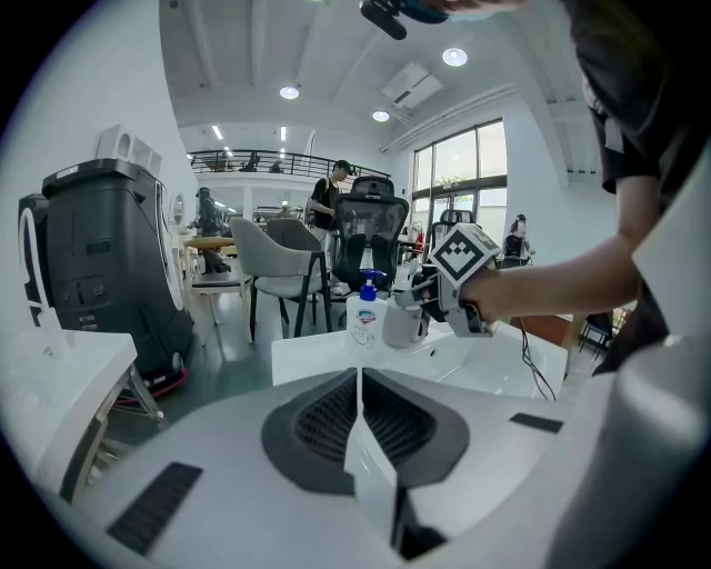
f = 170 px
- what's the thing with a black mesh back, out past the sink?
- It's an office chair.
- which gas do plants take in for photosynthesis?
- carbon dioxide
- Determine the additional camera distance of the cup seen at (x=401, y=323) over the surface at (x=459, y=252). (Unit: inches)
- Depth difference is 5.1in.
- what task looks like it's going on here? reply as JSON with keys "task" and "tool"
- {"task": "handling a cup at a white sink", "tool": "hand-held gripper with a marker cube"}
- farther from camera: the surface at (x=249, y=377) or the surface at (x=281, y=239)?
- Farther: the surface at (x=281, y=239)
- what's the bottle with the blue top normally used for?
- It's normally used to dispense liquid soap for washing hands.
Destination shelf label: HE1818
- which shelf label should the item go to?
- It should go to shelf HE1818.
